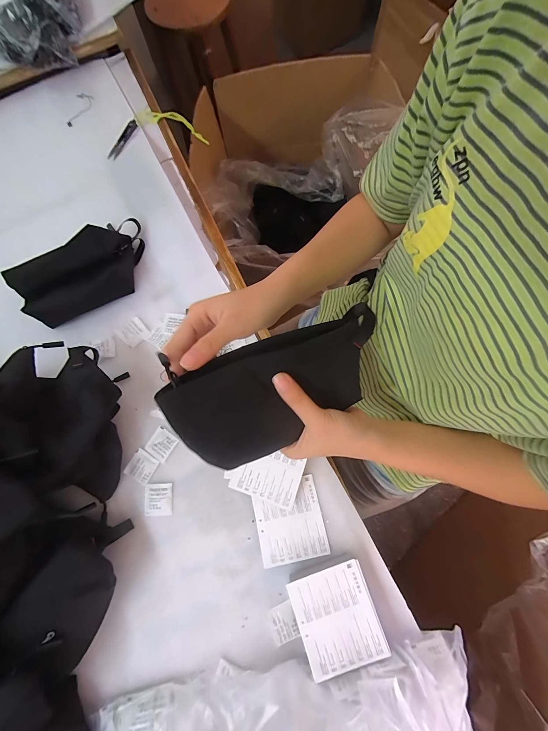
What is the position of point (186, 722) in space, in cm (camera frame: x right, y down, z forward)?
(-9.5, 39.2, 31.9)

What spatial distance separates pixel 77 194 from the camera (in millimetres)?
545

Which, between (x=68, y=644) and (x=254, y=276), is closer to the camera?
(x=68, y=644)

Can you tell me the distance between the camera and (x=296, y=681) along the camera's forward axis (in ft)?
1.035

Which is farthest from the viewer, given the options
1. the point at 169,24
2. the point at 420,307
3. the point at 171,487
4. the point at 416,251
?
the point at 169,24

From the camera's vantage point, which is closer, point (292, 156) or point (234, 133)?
point (234, 133)

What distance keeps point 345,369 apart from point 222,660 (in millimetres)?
396

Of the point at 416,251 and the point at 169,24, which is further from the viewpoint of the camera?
the point at 169,24

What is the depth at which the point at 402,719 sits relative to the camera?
0.279m

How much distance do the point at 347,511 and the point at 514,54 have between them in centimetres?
45.2

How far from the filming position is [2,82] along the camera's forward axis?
0.565 meters

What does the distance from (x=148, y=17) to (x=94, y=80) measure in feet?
2.220

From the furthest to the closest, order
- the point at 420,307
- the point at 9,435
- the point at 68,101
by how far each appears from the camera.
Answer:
1. the point at 68,101
2. the point at 9,435
3. the point at 420,307

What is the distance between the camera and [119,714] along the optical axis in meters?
0.344

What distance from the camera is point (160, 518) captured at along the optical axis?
0.397m

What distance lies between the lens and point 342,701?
30.3cm

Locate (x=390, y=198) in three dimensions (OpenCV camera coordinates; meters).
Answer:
(0.127, -0.181, 0.296)

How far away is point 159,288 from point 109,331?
10.9 cm

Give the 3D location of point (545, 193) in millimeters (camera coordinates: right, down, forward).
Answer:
(164, -104, 163)

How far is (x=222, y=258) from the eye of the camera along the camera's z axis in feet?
1.597

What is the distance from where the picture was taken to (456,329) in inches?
9.31

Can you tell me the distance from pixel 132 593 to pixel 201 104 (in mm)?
1171

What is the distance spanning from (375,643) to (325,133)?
3.929ft
